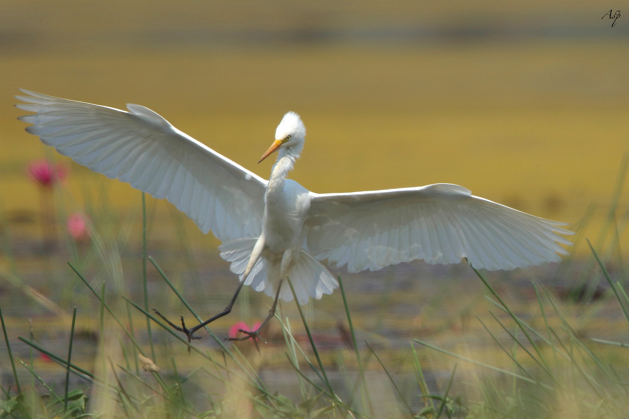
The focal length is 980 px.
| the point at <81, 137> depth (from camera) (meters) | 1.77 |
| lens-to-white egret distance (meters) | 1.79 |
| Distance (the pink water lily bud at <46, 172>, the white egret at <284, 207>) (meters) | 0.71 |
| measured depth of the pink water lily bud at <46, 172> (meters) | 2.23 |
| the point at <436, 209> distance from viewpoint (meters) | 1.82 |
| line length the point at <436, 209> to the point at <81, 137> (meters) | 0.66 |
